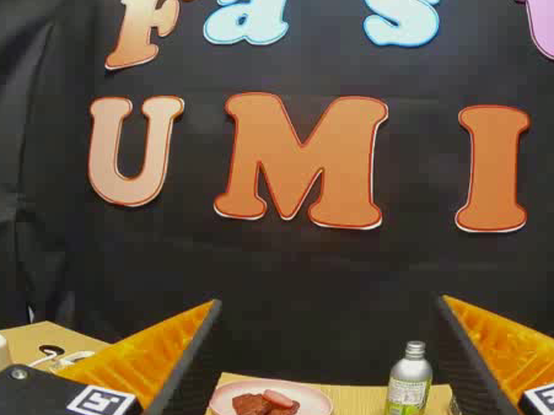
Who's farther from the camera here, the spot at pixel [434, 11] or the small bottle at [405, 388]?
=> The spot at pixel [434, 11].
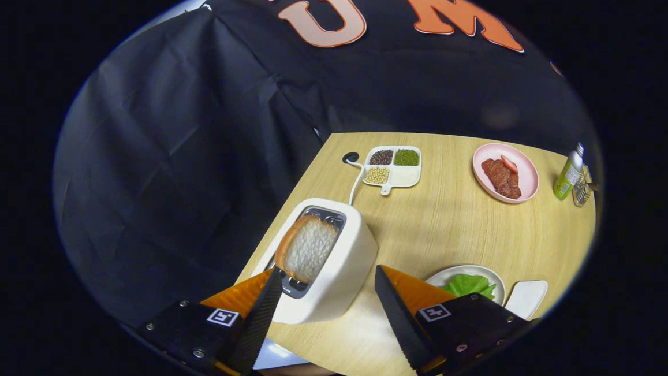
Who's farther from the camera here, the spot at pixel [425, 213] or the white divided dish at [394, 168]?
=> The white divided dish at [394, 168].
